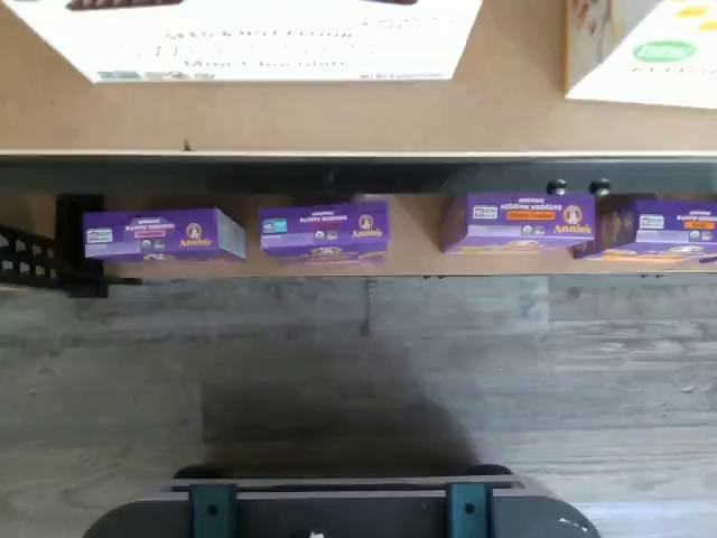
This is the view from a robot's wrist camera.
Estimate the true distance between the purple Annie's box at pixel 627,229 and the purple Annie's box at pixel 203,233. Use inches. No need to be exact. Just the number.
18
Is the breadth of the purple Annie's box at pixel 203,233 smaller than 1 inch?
No.
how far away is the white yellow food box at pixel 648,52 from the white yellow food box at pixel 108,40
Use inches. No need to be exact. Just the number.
7
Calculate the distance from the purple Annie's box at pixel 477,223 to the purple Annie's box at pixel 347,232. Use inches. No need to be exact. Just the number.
5
